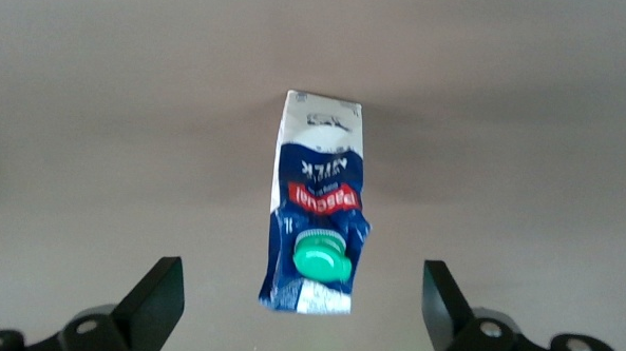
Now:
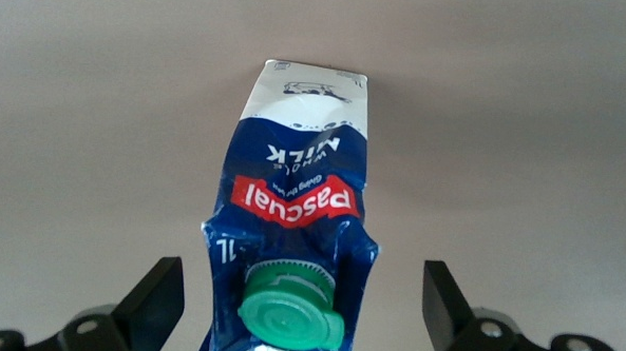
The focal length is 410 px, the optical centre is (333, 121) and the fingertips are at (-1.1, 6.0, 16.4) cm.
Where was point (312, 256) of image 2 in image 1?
[334, 230]
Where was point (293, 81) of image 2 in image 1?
[312, 113]
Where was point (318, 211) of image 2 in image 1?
[337, 206]
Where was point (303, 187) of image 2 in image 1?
[326, 190]
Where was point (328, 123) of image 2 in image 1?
[338, 147]
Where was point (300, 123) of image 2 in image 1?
[320, 146]
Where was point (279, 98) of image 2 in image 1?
[305, 128]
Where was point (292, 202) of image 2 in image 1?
[320, 199]
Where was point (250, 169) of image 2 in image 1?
[294, 178]
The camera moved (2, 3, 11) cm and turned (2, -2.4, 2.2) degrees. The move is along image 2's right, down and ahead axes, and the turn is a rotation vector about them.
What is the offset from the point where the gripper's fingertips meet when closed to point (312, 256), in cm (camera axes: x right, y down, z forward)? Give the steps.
Same point in image 1: (334, 230)
Lens distortion: small
With the camera's turn undone = (334, 230) rotated by (-2, 2.4, -2.2) degrees = (356, 245)
Shift in x = 356 - 312 = 44 px
Pixels from centre = 356 - 333 = 23 px
Depth = (focal length * move right - pixels from centre * move ahead) / shift = (410 * 2 - 23 * 11) / 44 = (820 - 253) / 44 = 567 / 44 = 12.9 cm
Right of the camera = (x - centre x) * depth / focal length = (312 - 333) * 12.9 / 410 = -0.7 cm
Down from the camera = (y - centre y) * depth / focal length = (256 - 121) * 12.9 / 410 = 4.2 cm
From the fingertips = (right, down, depth) - fingertips = (-0.7, 4.2, 12.9) - (-1.1, 6.0, 16.4) = (0.4, -1.8, -3.5) cm
Would the fingertips close on that exact spot? no
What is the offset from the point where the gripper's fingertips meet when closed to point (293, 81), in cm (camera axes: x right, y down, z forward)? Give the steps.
Same point in image 1: (312, 113)
Lens distortion: small
With the camera's turn undone = (312, 113) rotated by (-2, 2.4, -2.2) degrees = (329, 128)
Shift in y = 128 - 81 = 47 px
Pixels from centre = 128 - 121 = 7 px
Depth = (focal length * move down - pixels from centre * move ahead) / shift = (410 * 3 - 7 * 11) / 47 = (1230 - 77) / 47 = 1153 / 47 = 24.5 cm
Right of the camera = (x - centre x) * depth / focal length = (293 - 333) * 24.5 / 410 = -2.4 cm
Down from the camera = (y - centre y) * depth / focal length = (81 - 121) * 24.5 / 410 = -2.4 cm
From the fingertips = (right, down, depth) - fingertips = (-2.4, -2.4, 24.5) - (-1.1, 6.0, 16.4) = (-1.3, -8.4, 8.1) cm
Would the fingertips close on that exact spot? no
